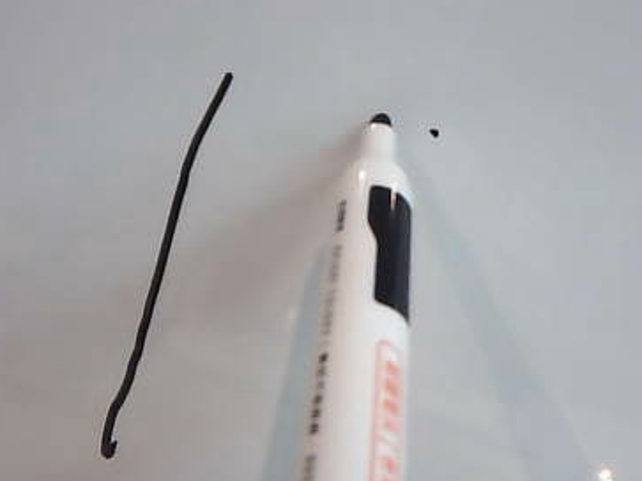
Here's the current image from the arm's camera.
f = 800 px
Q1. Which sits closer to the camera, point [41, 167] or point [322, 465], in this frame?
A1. point [322, 465]

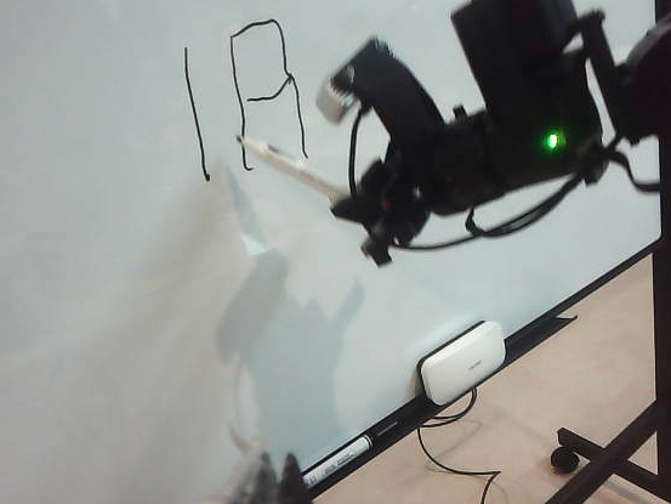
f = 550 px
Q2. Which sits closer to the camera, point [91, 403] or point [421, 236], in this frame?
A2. point [91, 403]

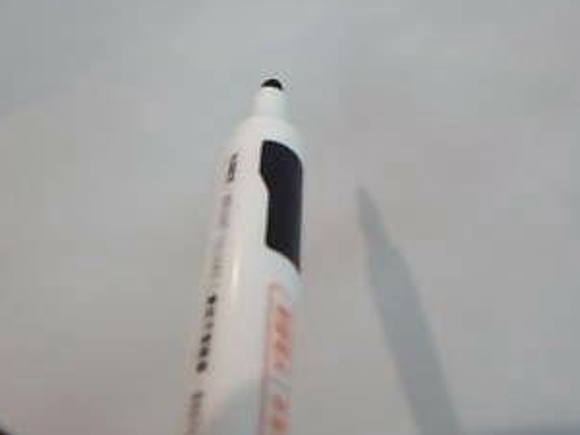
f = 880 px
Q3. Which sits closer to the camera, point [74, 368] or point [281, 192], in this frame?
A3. point [281, 192]

